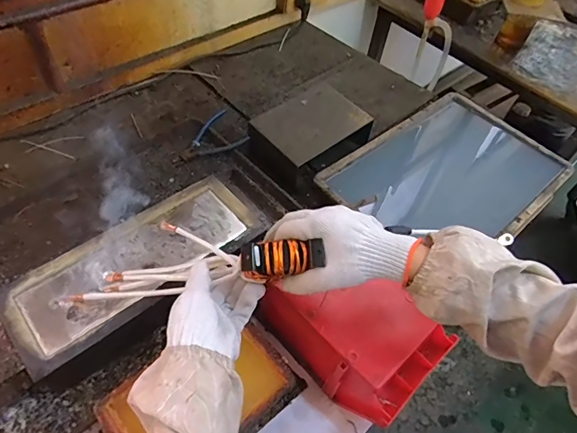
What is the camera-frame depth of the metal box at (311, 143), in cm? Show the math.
Edge pixels: (258, 164), (352, 102)
Actual size across the view ≈ 22.5 cm
Apparent size = √((352 − 258)² + (164 − 102)²) = 113 px
Focal length ≈ 410 px
Distance from the camera = focal length × actual size / apparent size = 410 × 22.5 / 113 = 81.6 cm
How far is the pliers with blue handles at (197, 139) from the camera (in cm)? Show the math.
Edge pixels: (172, 161), (249, 137)
Actual size across the view ≈ 15.8 cm
Apparent size = √((249 − 172)² + (161 − 137)²) = 81 px
Distance from the camera = focal length × actual size / apparent size = 410 × 15.8 / 81 = 80.0 cm
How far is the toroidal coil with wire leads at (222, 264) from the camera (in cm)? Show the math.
Edge pixels: (59, 302), (322, 241)
Actual size across the view ≈ 31.8 cm
Apparent size = √((322 − 59)² + (302 − 241)²) = 270 px
Distance from the camera = focal length × actual size / apparent size = 410 × 31.8 / 270 = 48.3 cm
